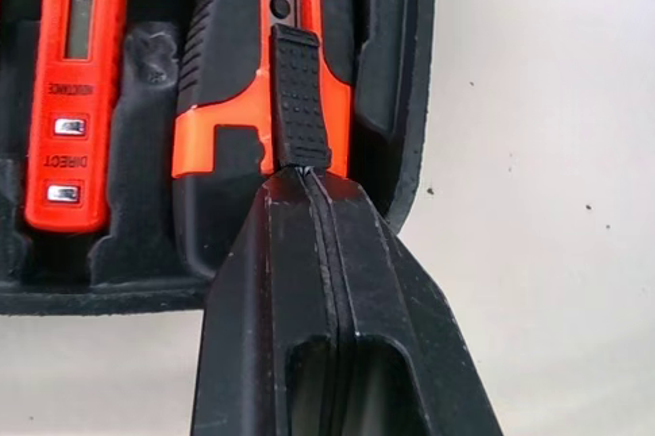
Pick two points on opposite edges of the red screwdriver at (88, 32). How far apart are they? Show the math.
Actual size ≈ 1.6 cm
Edges: (40, 28), (120, 35)
Size in the image = √((120 - 40)² + (35 - 28)²) = 80 px
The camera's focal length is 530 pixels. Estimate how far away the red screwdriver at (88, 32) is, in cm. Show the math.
Depth = focal length · actual size / size in the image = 530 · 1.6 / 80 = 10.6 cm
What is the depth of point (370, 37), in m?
0.119
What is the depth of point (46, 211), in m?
0.106
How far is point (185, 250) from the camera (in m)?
0.098
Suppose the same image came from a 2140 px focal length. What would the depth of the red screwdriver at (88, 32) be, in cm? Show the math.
Depth = focal length · actual size / size in the image = 2140 · 1.6 / 80 = 42.8 cm
